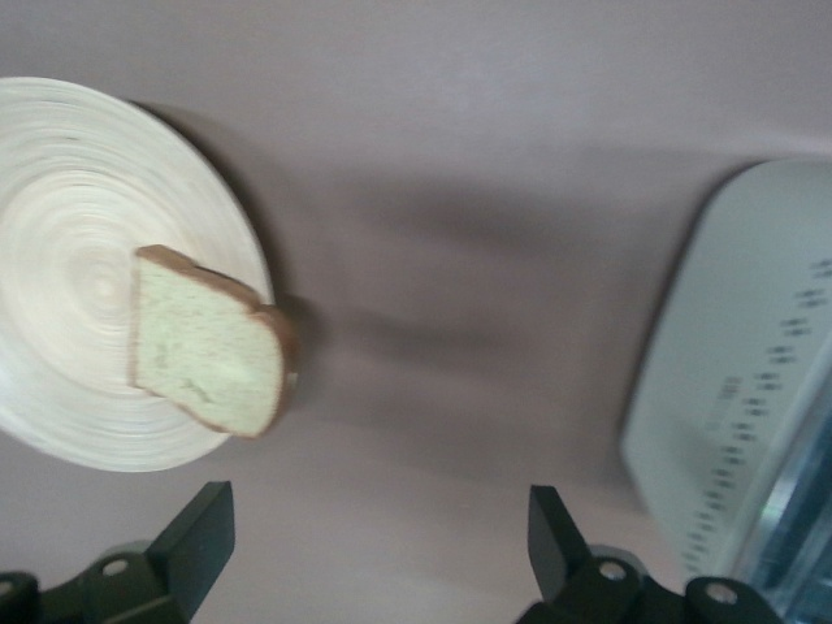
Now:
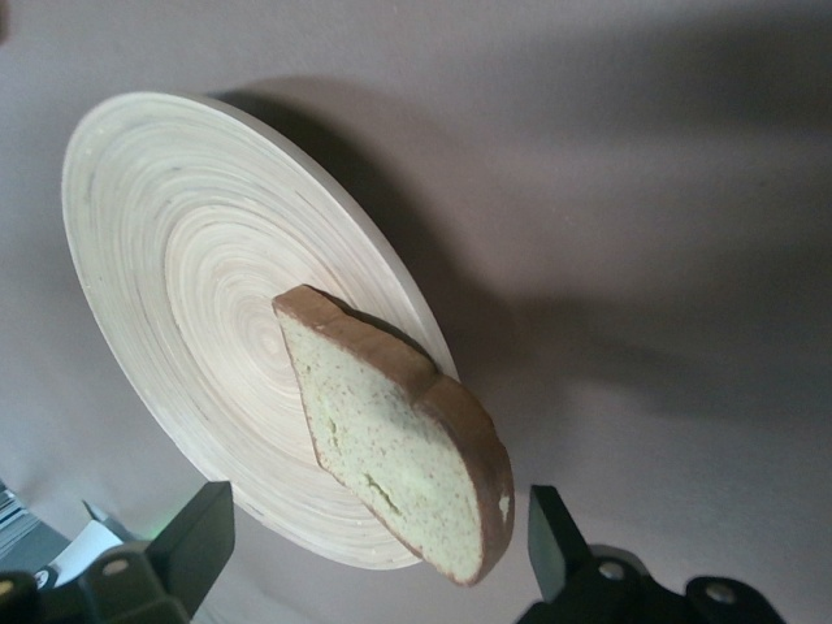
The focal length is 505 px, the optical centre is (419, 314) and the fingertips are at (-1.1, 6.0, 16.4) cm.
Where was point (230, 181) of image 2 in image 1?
[125, 161]
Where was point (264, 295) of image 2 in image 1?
[115, 248]
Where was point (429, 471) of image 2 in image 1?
[250, 359]
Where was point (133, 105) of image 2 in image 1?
[61, 89]
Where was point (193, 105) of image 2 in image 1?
[122, 106]
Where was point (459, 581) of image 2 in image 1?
[253, 436]
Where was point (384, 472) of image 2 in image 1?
[209, 370]
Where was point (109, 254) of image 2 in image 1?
out of view
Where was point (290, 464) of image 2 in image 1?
[87, 395]
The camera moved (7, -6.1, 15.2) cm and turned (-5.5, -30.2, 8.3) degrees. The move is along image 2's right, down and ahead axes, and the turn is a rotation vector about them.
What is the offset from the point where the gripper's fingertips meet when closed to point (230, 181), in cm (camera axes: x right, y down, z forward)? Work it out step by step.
Same point in image 1: (125, 161)
Lens distortion: small
Corrected for the turn = (125, 161) rotated by (5.5, 30.2, -8.3) degrees = (396, 154)
Shift in x = 396 - 230 = 166 px
Pixels from centre = 396 - 419 = -23 px
Depth = (focal length × move right - pixels from centre × move ahead) / shift = (505 × 7 - (-23) × 15.2) / 166 = (3535 - (-349.6)) / 166 = 3884.6 / 166 = 23.4 cm
Right of the camera = (x - centre x) × depth / focal length = (230 - 419) × 23.4 / 505 = -8.8 cm
Down from the camera = (y - centre y) × depth / focal length = (181 - 314) × 23.4 / 505 = -6.2 cm
Offset = (right, down, depth) - fingertips = (-8.8, -6.2, 23.4) - (-1.1, 6.0, 16.4) = (-7.7, -12.2, 7.0) cm
If I closed now, would that point be between the fingertips? no
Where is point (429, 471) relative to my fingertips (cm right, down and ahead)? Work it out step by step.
Same point in image 1: (250, 359)
Lens distortion: small
Corrected for the turn = (250, 359) rotated by (5.5, 30.2, -8.3) degrees = (527, 313)
Shift in y = 313 - 471 = -158 px
Pixels from centre = 313 - 314 = -1 px
Depth = (focal length × move down - pixels from centre × move ahead) / shift = (505 × (-6.1) - (-1) × 15.2) / (-158) = (-3080.5 - (-15.2)) / (-158) = -3065.3 / (-158) = 19.4 cm
Right of the camera = (x - centre x) × depth / focal length = (429 - 419) × 19.4 / 505 = 0.4 cm
Down from the camera = (y - centre y) × depth / focal length = (471 - 314) × 19.4 / 505 = 6.0 cm
Offset = (right, down, depth) - fingertips = (0.4, 6.0, 19.4) - (-1.1, 6.0, 16.4) = (1.5, 0.0, 3.0) cm
If I closed now, would that point be between the fingertips? no
